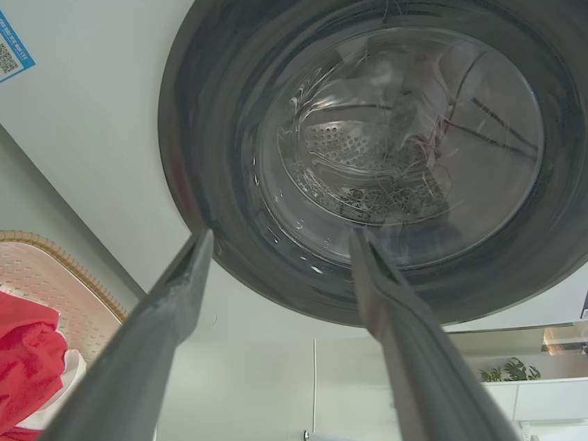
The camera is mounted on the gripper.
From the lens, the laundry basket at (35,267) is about 0.37 metres away.
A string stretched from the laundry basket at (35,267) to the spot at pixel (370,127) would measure 0.42 metres.
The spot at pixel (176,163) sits 0.38 metres from the camera.
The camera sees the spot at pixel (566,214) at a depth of 0.35 metres.
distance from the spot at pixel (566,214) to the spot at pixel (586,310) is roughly 0.22 metres
